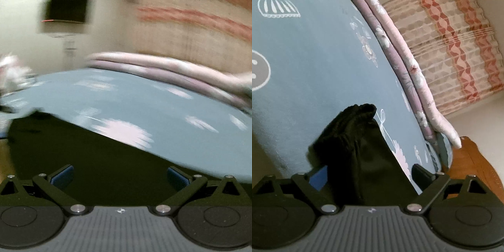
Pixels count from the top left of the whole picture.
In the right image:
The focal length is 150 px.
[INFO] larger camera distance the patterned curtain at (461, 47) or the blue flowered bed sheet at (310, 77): the patterned curtain
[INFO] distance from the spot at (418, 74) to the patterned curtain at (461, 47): 6 feet
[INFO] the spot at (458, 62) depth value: 7 feet
